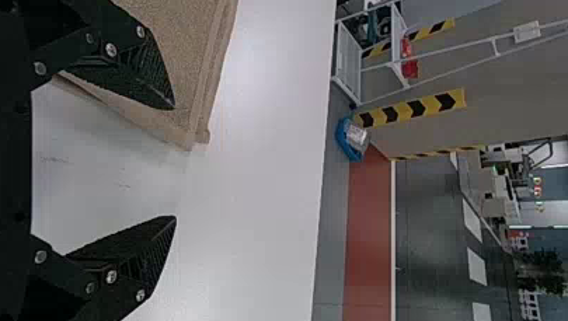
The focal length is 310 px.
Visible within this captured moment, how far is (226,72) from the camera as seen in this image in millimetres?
338

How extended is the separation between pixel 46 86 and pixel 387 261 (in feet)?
9.151

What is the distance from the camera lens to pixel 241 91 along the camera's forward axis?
35.2 cm

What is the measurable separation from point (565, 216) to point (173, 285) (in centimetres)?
1347.0

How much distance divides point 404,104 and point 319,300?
4.773 ft

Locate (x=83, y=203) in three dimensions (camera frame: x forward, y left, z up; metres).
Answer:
(0.214, 0.141, -0.031)

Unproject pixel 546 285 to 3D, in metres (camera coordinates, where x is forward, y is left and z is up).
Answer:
(10.868, -9.507, -4.528)

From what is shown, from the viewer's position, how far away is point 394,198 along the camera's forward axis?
2.982 metres

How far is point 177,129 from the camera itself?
26.7cm

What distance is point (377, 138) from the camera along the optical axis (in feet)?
8.482

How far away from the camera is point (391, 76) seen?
2321 mm

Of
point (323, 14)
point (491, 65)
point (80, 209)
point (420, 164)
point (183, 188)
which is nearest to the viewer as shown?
point (80, 209)

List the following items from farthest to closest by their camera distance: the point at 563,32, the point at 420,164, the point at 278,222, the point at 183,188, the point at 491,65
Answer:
1. the point at 420,164
2. the point at 491,65
3. the point at 563,32
4. the point at 278,222
5. the point at 183,188

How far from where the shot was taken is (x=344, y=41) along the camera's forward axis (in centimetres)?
235.1

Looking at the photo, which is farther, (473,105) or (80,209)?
(473,105)

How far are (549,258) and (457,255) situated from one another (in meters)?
8.947

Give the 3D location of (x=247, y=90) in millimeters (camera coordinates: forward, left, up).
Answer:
(361, 43, 83)

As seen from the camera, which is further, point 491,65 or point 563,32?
point 491,65

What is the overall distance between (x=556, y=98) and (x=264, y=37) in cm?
221.1

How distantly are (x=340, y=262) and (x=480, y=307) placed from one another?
18.359 feet

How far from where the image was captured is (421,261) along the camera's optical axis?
11.069 feet

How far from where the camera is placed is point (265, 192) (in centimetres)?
35.8

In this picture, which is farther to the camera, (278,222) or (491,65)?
(491,65)
